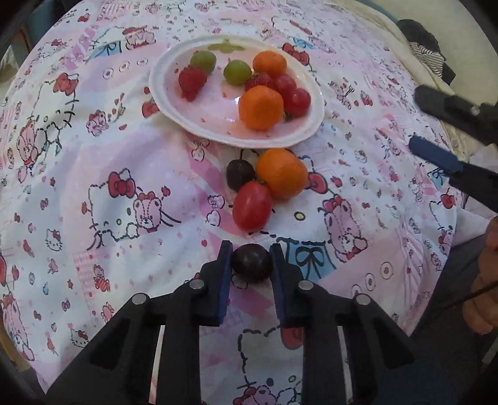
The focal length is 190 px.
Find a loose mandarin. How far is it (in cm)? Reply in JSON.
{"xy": [282, 173], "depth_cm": 13.6}
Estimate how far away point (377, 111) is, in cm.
24.8
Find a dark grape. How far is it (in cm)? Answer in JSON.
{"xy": [251, 263], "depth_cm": 10.3}
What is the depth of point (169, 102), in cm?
14.9
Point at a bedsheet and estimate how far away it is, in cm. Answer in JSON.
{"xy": [124, 174], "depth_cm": 12.3}
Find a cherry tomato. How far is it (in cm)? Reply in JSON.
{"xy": [251, 209], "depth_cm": 12.6}
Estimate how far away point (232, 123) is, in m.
0.178
